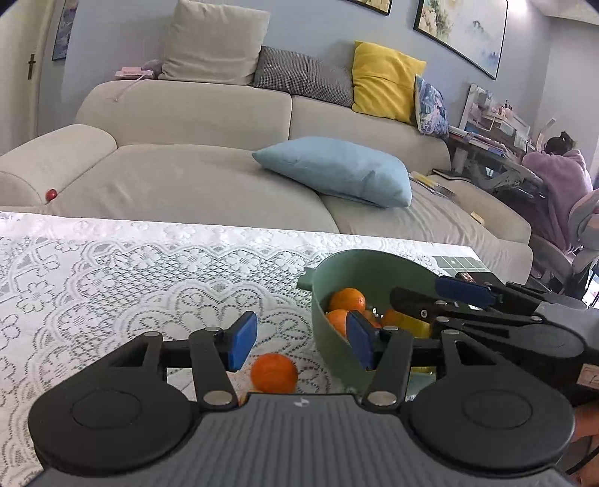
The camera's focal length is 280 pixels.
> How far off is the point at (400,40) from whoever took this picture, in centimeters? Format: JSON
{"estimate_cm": 117.6}
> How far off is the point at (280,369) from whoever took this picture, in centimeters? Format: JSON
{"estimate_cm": 23.2}
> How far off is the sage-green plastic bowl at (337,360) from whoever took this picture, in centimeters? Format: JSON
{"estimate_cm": 23.8}
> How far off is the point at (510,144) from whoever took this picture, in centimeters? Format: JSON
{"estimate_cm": 141.1}
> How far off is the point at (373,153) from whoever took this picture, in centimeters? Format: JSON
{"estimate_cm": 80.1}
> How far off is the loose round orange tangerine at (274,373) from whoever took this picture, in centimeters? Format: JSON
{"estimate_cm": 22.9}
